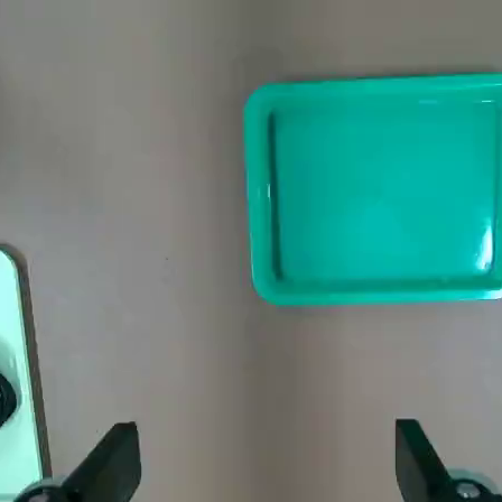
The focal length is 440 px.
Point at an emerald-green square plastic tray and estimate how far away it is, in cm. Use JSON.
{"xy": [389, 184], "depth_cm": 54.2}
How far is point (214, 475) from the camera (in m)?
0.626
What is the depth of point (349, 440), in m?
0.606
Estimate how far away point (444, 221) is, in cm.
54.7
